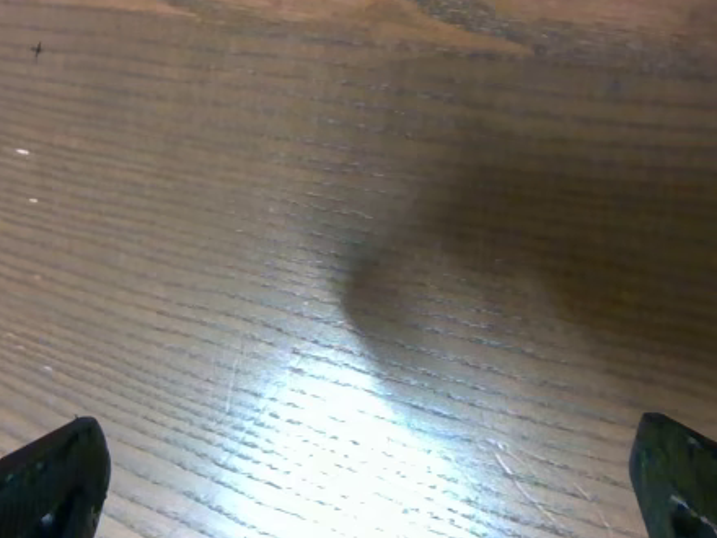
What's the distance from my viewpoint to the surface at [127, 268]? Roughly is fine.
Roughly 17 cm.

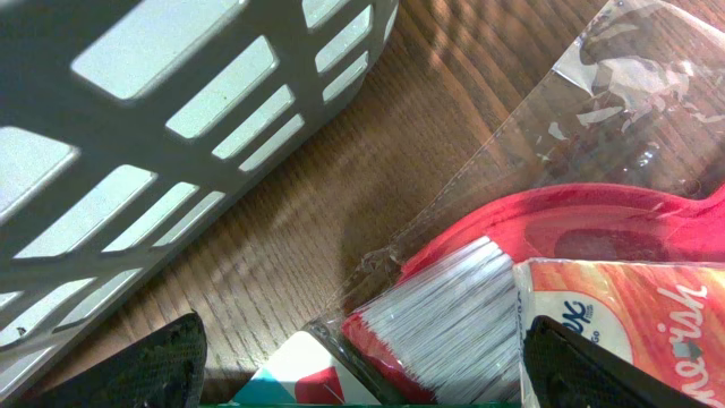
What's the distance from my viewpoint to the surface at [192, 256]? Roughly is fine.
Roughly 17 cm.

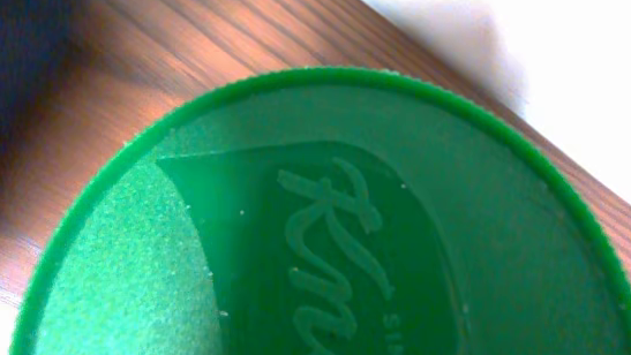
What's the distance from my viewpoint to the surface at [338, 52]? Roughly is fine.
Roughly 14 cm.

